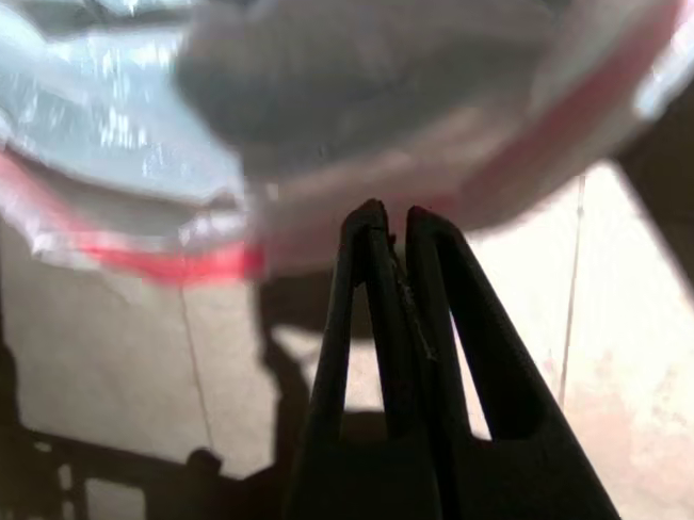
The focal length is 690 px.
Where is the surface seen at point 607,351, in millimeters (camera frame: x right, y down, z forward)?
(184, 64, 486)

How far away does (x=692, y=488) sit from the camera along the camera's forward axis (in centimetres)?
51.7

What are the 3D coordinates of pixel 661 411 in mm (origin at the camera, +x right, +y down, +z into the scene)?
(227, 110, 496)

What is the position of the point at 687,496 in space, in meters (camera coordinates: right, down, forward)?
(0.259, 0.180, 0.522)

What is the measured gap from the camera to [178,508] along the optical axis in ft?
2.257

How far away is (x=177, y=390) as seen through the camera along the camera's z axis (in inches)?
24.10

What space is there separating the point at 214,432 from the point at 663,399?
14.81 inches

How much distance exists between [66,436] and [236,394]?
8.30 inches

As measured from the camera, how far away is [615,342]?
482 mm

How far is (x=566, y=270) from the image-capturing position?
18.39 inches

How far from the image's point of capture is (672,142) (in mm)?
412

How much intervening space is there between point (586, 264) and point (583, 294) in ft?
0.076

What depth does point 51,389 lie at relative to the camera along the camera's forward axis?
0.656m

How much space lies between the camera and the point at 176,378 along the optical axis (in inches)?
23.83

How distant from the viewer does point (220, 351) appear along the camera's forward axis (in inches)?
22.62
